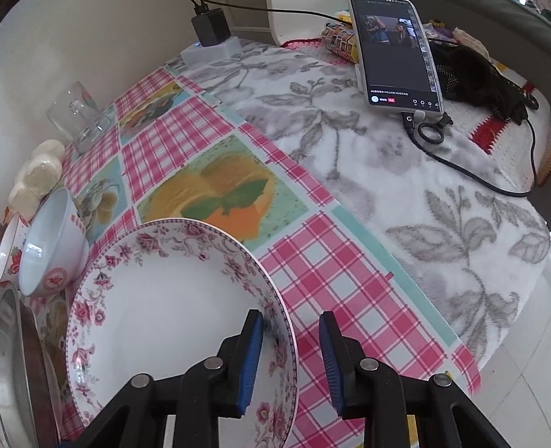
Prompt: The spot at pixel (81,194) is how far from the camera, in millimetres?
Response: 257 mm

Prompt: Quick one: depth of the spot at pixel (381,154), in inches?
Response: 6.9 in

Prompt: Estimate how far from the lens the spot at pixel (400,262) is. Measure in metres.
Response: 0.132 m

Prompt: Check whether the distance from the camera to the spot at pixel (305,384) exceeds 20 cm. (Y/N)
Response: N

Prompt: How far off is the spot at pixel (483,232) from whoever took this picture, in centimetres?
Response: 12.7 cm

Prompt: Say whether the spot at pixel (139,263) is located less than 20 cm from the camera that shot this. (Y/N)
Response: Y

